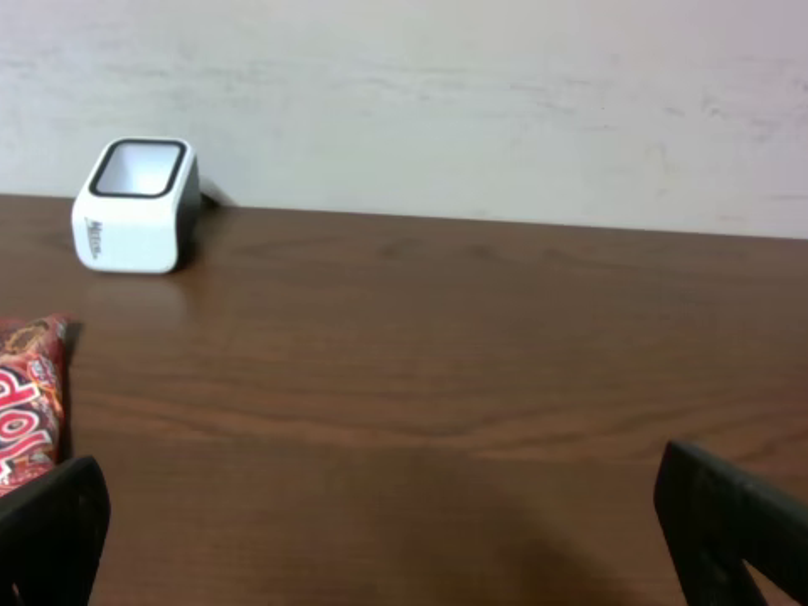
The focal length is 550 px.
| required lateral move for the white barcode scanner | Left. |
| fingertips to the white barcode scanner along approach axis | 14.8 inches. |
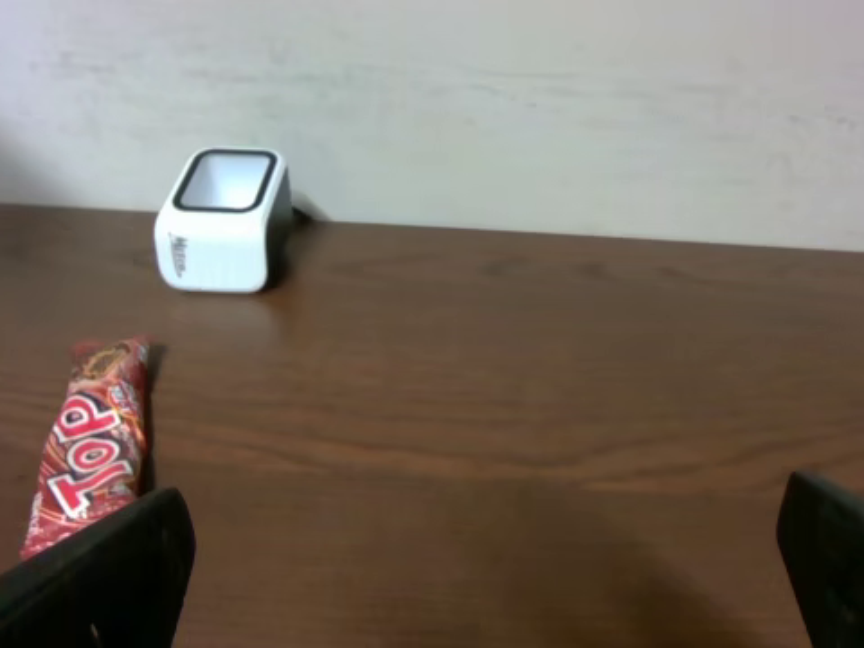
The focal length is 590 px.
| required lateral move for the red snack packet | Left. |
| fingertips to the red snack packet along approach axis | 6.9 inches. |
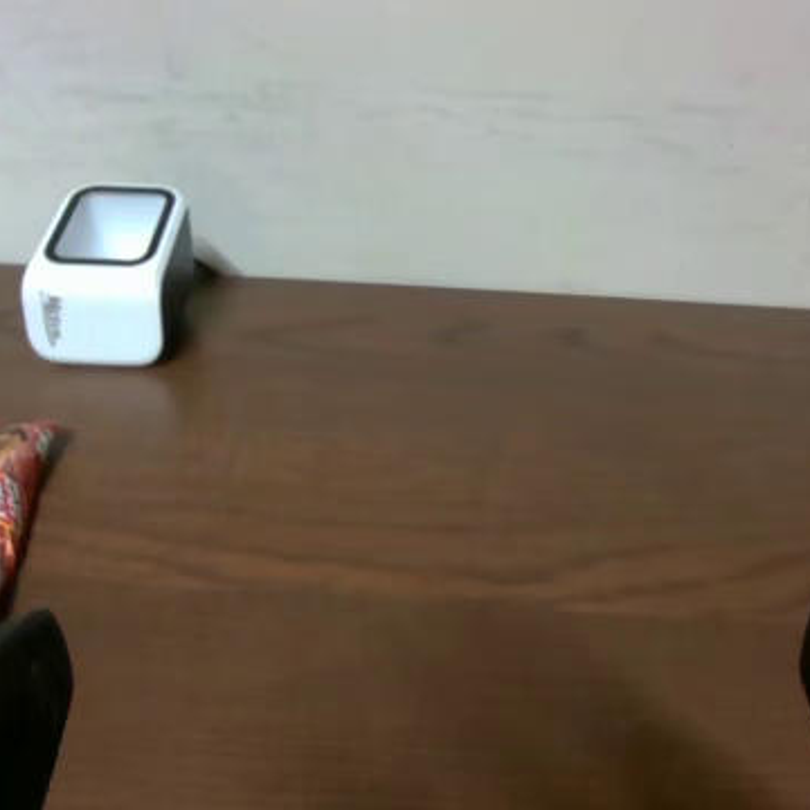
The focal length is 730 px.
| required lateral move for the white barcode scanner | Left. |
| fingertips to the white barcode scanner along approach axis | 14.9 inches. |
